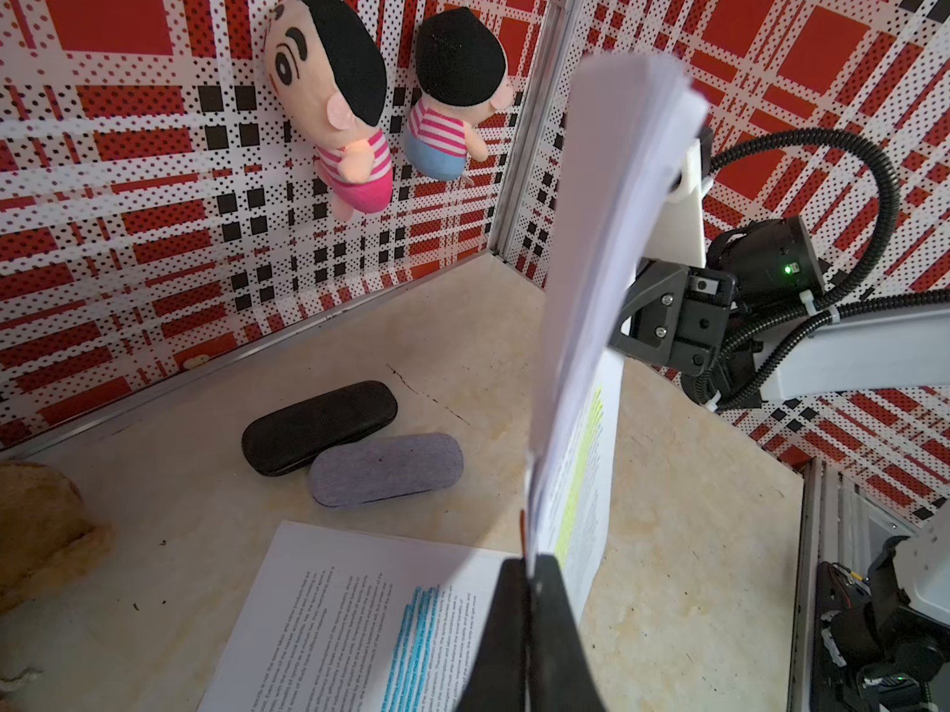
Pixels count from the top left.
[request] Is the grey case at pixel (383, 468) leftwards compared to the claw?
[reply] Yep
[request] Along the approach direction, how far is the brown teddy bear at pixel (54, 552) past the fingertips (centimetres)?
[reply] That'd be 13.8cm.
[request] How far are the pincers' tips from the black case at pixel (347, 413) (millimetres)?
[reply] Roughly 423mm.
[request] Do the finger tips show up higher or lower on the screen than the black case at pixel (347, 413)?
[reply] In the image, the finger tips appear lower than the black case at pixel (347, 413).
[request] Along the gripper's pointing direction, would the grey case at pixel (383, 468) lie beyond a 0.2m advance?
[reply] Yep
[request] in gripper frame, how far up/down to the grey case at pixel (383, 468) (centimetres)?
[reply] It's 20.9cm down.
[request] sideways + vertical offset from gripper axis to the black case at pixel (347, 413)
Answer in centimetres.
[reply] Go 20.6cm to the left and 18.1cm down.
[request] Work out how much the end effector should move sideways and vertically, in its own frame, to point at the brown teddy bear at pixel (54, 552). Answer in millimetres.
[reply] You'd move 348mm to the left and 168mm down.
